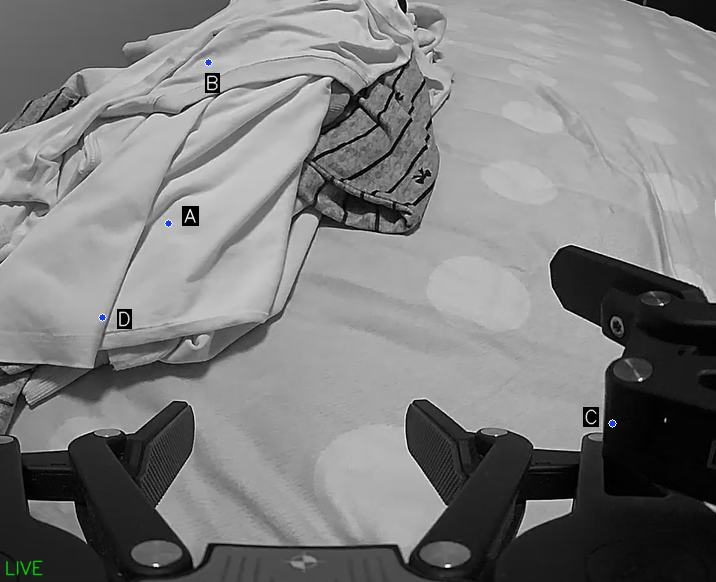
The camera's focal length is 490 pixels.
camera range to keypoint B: 388 mm.
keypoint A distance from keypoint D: 81 mm.
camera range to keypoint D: 280 mm.
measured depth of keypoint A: 318 mm.
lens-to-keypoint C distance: 77 mm.
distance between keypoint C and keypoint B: 425 mm.
